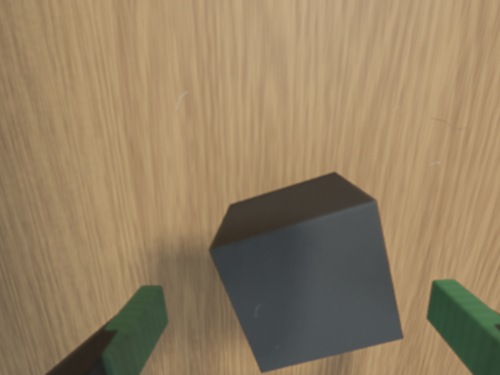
Operator: Give me the range from the camera to the cube seen at (307, 272).
Robot: The depth of the cube seen at (307, 272) is 7.4 cm.
Operator: Estimate the camera's range to the spot at pixel (344, 181).
Robot: The camera sees the spot at pixel (344, 181) at a depth of 9.3 cm.
Operator: How much more must the gripper move forward for its fingers to be level with the spot at pixel (424, 46)?
Robot: The fingertips would draw level with the spot at pixel (424, 46) after a forward move of 4.2 cm.
Operator: From the fingertips, how far forward (along the gripper axis) is the spot at pixel (434, 212)?
Robot: The fingertips would draw level with the spot at pixel (434, 212) after a forward move of 4.4 cm.
Operator: Could you tell me how far to the left or right the cube seen at (307, 272) is from the fingers?
Robot: Lining my fingers up with the cube seen at (307, 272) takes a sideways move of 0.3 cm right.
